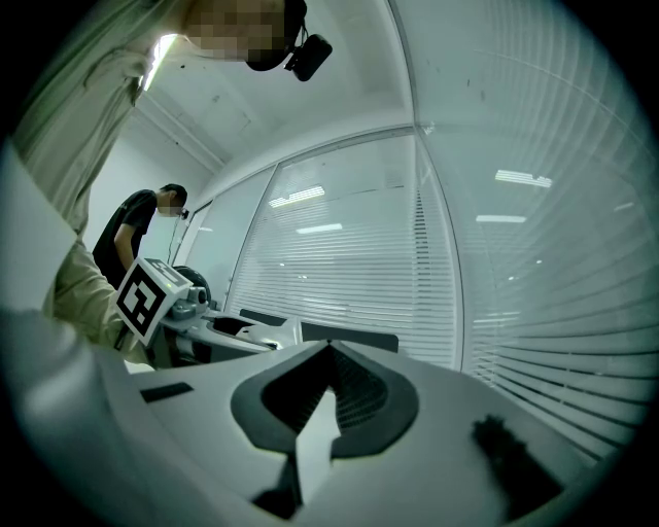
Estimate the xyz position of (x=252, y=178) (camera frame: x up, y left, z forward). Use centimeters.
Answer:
(79.3, 72.5, 126.3)

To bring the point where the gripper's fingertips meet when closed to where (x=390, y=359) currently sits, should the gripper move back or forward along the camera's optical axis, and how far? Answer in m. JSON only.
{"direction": "back", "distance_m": 0.033}

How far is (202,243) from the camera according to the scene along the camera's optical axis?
132.6 centimetres

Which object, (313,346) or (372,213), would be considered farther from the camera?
(372,213)

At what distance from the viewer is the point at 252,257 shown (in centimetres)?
91.7

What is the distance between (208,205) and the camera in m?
1.60

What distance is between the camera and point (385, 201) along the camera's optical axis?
2.258 ft

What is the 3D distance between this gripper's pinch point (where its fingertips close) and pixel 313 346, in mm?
13

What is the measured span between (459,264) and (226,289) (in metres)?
1.30

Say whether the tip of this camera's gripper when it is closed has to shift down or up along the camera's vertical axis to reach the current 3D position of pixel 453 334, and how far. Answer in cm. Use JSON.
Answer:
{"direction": "down", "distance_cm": 19.4}

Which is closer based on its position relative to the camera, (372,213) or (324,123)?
(372,213)

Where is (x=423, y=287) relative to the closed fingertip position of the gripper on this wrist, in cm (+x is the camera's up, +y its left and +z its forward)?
(-3.8, -35.4, 41.8)

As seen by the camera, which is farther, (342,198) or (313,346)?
(342,198)

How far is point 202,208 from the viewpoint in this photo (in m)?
1.67

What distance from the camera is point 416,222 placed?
0.60 m

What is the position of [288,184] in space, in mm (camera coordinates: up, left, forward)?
(554, 293, 1009)

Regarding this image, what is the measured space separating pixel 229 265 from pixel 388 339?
1.09m

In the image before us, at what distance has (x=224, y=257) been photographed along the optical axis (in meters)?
1.06

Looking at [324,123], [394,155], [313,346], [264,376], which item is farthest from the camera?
[324,123]

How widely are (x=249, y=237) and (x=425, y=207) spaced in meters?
1.05

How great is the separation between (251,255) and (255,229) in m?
0.20

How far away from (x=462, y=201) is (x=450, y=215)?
0.330ft

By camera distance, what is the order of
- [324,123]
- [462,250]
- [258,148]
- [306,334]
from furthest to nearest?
[258,148]
[324,123]
[306,334]
[462,250]

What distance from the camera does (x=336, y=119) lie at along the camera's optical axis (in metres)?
1.10

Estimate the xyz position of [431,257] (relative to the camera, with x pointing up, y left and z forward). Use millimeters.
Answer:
(21, -394, 542)

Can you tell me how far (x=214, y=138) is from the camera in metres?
1.48

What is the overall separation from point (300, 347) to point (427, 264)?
0.60m
